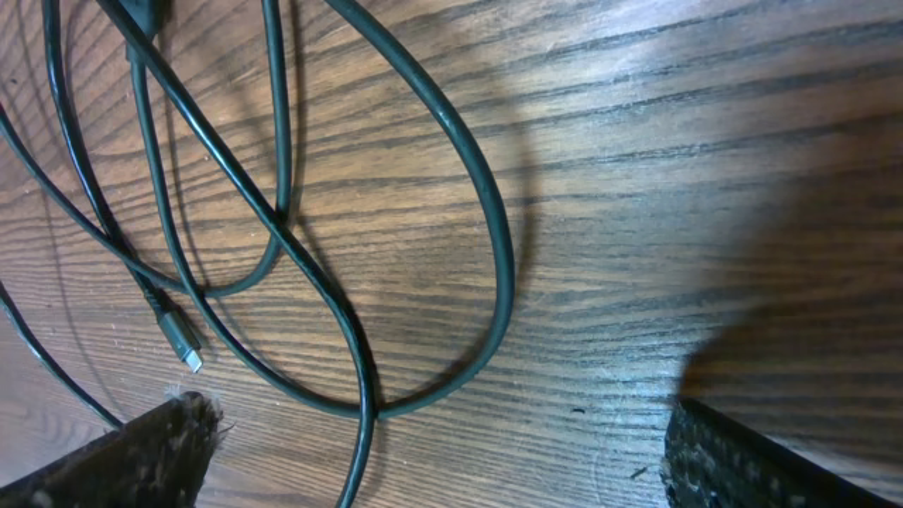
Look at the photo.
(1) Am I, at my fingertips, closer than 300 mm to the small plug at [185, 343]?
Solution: Yes.
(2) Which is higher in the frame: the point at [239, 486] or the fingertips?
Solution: The fingertips.
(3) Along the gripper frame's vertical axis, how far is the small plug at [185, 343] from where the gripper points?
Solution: Down 46 mm.
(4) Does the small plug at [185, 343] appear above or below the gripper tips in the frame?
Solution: Above.
